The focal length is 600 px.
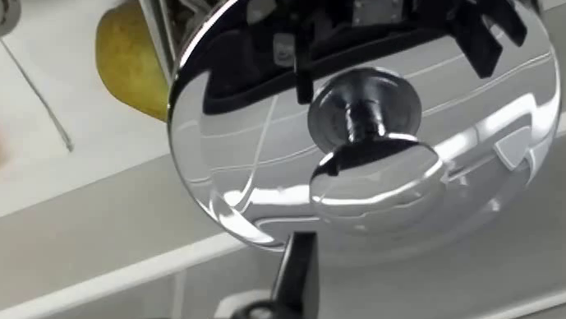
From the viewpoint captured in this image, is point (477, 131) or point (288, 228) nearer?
point (477, 131)

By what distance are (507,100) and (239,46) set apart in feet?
0.284

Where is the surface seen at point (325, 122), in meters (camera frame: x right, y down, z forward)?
(0.014, -0.012, 0.193)

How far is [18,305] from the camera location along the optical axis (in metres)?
0.413

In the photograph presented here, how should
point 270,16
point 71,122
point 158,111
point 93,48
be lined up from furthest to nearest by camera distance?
point 71,122 > point 93,48 > point 158,111 > point 270,16

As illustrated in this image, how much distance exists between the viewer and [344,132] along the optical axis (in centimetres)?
19.4

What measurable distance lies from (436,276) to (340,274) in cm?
5.4

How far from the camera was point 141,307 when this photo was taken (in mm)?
381

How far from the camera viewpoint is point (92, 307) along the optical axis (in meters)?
0.401

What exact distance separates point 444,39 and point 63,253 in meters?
0.339

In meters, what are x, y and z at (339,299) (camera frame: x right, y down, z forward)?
(0.030, 0.074, 0.313)

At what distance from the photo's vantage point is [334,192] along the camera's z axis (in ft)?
0.677

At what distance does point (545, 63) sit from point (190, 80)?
0.356 ft

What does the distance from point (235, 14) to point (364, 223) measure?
8.6 cm

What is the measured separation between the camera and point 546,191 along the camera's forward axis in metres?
0.304

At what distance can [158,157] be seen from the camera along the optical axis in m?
0.469

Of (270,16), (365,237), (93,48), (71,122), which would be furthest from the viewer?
(71,122)

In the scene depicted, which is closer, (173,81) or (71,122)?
(173,81)

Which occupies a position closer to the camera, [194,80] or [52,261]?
[194,80]

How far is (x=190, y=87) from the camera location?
18.2 centimetres

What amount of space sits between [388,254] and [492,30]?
0.092 m

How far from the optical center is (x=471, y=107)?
19.1 cm

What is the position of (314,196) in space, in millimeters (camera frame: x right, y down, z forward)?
(11, 13, 209)
